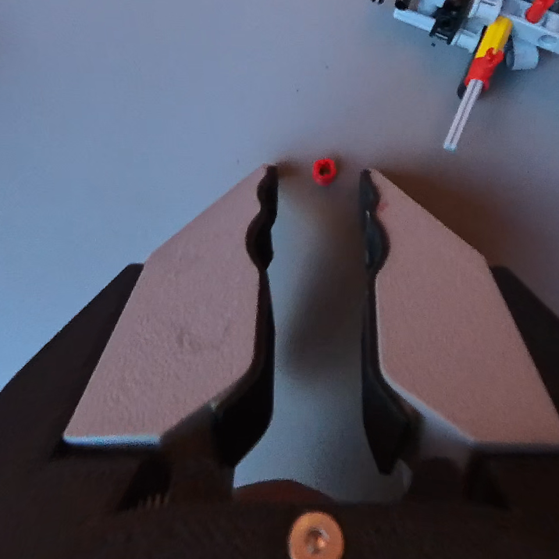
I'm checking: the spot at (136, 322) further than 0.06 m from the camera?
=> yes
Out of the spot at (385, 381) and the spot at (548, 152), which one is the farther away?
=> spot at (548, 152)
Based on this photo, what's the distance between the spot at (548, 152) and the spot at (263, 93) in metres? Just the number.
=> 0.100
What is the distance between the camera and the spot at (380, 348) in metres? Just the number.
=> 0.077
